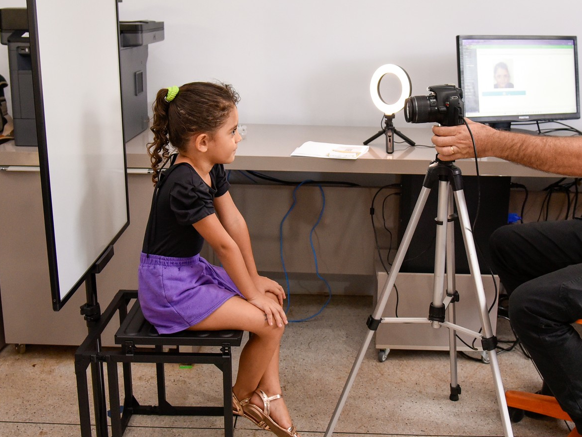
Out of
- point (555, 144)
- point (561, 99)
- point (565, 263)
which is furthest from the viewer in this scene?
point (561, 99)

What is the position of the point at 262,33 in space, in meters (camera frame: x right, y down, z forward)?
(-0.12, -0.75, 2.78)

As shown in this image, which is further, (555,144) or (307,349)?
(307,349)

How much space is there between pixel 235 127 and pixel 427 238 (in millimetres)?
959

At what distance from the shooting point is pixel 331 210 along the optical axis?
2884mm

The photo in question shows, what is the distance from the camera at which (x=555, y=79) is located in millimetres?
2552

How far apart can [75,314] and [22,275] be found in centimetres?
22

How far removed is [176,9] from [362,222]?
117cm

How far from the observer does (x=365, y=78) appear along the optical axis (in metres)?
2.80

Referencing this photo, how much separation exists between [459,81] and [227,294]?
1.23m

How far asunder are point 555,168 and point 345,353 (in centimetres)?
114

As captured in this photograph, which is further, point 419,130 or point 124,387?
point 419,130

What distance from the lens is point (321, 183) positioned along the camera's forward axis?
2.88 metres

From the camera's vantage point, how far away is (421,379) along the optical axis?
7.83 feet

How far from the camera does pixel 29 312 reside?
8.15 ft

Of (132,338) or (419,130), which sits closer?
(132,338)

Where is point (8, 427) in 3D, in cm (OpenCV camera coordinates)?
(-85, 62, 216)

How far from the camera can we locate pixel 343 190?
2.85 metres

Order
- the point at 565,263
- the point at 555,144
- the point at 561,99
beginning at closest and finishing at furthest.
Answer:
the point at 555,144 → the point at 565,263 → the point at 561,99

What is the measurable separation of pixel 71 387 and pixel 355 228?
1.24m

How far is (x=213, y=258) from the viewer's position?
252 centimetres

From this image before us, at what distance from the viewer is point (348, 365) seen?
2480 millimetres

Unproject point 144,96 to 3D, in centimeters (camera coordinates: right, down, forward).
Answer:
(-58, -49, 276)
